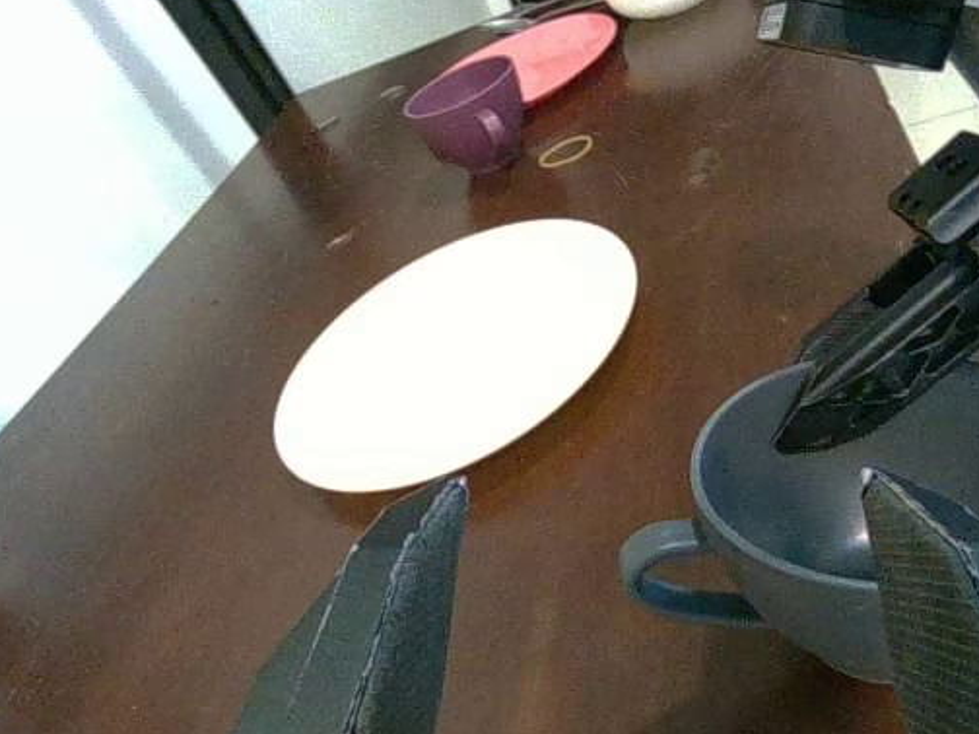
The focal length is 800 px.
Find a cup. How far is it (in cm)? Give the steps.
Pixel: (469, 113)
Opposite edges: (421, 132), (521, 107)
Size in pixels = sqrt((521 - 421)^2 + (132 - 107)^2) = 103 px
True size ≈ 7.6 cm
Depth = focal length * true size / size in pixels = 800 * 7.6 / 103 = 59.0 cm
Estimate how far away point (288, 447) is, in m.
0.404
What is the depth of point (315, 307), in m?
0.546
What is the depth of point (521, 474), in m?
0.346
